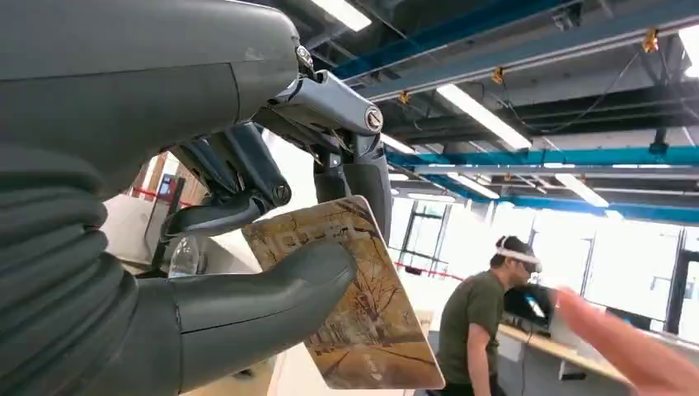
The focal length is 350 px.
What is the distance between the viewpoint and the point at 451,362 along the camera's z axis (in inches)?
62.42

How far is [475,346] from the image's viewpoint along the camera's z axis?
150.1 cm
